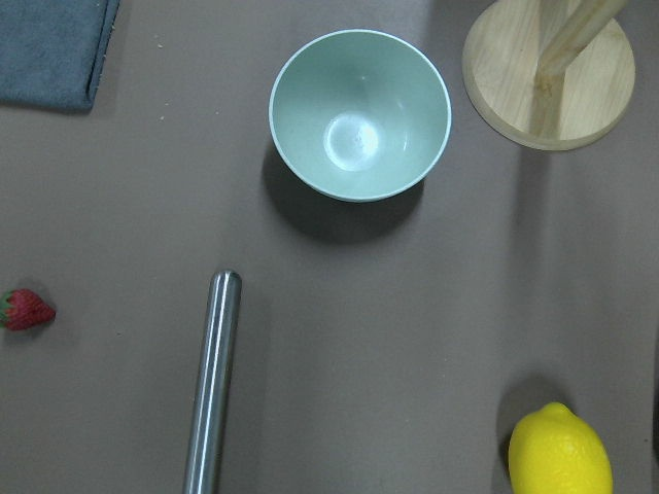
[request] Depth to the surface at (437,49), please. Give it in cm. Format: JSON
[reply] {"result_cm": 42.2}
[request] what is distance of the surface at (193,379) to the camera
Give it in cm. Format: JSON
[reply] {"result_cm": 36.7}
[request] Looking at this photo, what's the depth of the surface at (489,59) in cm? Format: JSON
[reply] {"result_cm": 40.9}
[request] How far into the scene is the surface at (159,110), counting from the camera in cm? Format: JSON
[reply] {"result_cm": 40.7}
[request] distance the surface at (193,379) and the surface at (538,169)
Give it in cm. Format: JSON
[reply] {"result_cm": 33.0}
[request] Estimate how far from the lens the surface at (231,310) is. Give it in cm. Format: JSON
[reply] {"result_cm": 35.9}
